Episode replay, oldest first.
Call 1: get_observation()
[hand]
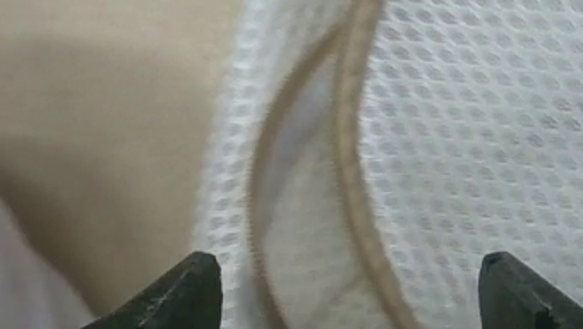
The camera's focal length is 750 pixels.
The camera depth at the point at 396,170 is 16.8 cm.
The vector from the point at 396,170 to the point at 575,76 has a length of 4.4 cm.
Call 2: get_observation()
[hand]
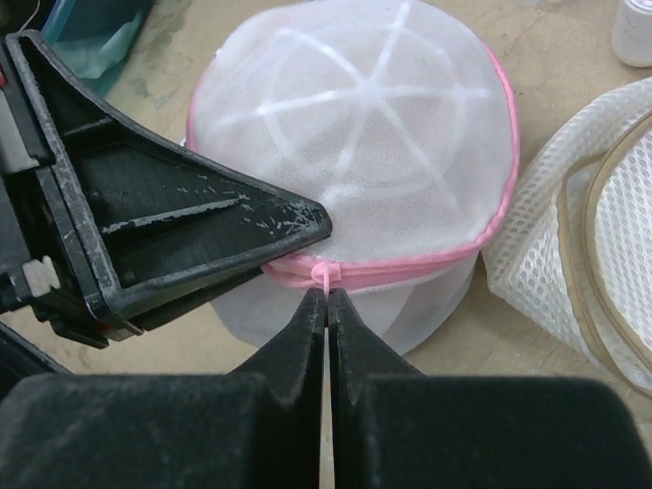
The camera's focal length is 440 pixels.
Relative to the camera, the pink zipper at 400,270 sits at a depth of 16.7 cm.
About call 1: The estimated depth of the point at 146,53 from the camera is 21.4 cm.
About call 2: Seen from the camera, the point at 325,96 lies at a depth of 18.1 cm.
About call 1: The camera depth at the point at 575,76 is 15.3 cm.
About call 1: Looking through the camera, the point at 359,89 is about 16.7 cm away.
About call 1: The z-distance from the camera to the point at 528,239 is 15.9 cm.
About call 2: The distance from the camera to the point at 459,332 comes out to 24.1 cm.
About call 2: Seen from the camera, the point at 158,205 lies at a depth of 15.2 cm.
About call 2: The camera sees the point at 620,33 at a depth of 21.9 cm.
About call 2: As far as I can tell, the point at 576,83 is 25.0 cm from the camera.
